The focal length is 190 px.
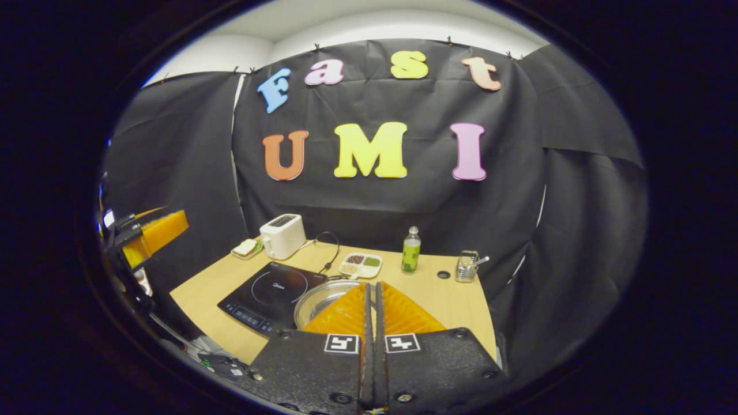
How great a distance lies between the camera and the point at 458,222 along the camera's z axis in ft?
2.710

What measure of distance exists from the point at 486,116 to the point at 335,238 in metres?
1.063

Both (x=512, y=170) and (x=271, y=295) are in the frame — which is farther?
(x=512, y=170)

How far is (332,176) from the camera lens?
872 millimetres

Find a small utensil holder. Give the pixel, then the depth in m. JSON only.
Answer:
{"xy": [465, 266], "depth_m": 0.579}

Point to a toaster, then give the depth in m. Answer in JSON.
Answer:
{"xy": [282, 237], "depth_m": 0.721}

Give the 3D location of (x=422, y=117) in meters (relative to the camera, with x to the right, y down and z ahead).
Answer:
(0.245, -0.502, 0.737)

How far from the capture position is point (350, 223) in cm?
93.3

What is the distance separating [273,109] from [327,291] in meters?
1.107

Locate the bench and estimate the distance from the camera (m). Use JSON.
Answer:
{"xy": [455, 303], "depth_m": 0.493}

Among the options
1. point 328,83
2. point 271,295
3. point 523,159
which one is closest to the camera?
point 271,295

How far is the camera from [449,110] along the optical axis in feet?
2.265

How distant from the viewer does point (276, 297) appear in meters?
0.452

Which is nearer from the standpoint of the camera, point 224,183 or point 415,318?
point 415,318

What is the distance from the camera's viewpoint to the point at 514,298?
68.3 cm

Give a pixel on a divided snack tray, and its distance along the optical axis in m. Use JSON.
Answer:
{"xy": [360, 264], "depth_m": 0.710}

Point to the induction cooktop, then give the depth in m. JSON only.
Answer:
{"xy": [270, 291], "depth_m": 0.467}

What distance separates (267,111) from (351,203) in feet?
2.739

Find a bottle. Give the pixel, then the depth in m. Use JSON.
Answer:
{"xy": [410, 250], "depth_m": 0.631}

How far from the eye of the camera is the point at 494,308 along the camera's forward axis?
2.711ft

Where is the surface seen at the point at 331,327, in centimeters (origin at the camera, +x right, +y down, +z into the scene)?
(-2.1, 7.1, 8.1)

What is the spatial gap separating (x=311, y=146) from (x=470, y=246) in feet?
3.260

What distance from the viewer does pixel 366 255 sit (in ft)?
2.550
